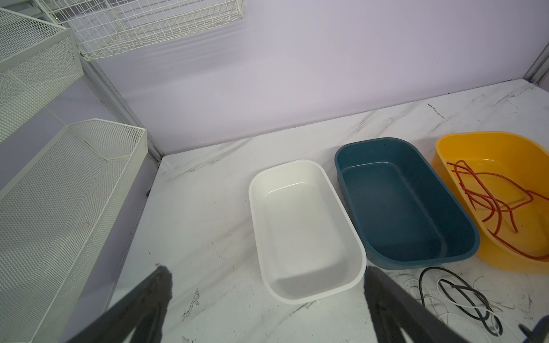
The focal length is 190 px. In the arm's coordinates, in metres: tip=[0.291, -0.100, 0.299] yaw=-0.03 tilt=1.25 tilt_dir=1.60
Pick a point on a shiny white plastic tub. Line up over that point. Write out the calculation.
Shiny white plastic tub: pixel (311, 255)
Spot straight below the gripper: (300, 342)
Offset right in the picture ≈ 0.036 m
Offset up in the picture ≈ 0.115 m
Picture right, in the arm's axes = (cos(yaw), sin(yaw)) = (cos(-0.03), sin(-0.03)) = (1.000, -0.030)
Picture up, in the arm's axes = (-sin(yaw), cos(yaw)) = (0.030, 1.000)
Move = offset right · picture right + offset up · picture up = 0.036 · (1.000, -0.030) + 0.115 · (0.030, 1.000) = (0.039, 0.114) m
Goal = tip + move = (0.291, -0.100) + (0.039, 0.114) = (0.330, 0.014) m
Distance to move = √(0.039² + 0.114²) = 0.120 m
Lined up before moving (within 0.02 m)? 0.120 ≥ 0.02, so no
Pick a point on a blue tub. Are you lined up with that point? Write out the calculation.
Blue tub: pixel (416, 229)
Spot straight below the gripper: (300, 342)
Offset right in the picture ≈ 0.230 m
Offset up in the picture ≈ 0.143 m
Picture right, in the arm's axes = (cos(yaw), sin(yaw)) = (cos(-0.03), sin(-0.03)) = (1.000, -0.030)
Picture up, in the arm's axes = (-sin(yaw), cos(yaw)) = (0.030, 1.000)
Move = offset right · picture right + offset up · picture up = 0.230 · (1.000, -0.030) + 0.143 · (0.030, 1.000) = (0.234, 0.136) m
Goal = tip + move = (0.291, -0.100) + (0.234, 0.136) = (0.525, 0.036) m
Distance to move = √(0.234² + 0.136²) = 0.271 m
Lined up (within 0.02 m)? 0.271 ≥ 0.02, so no
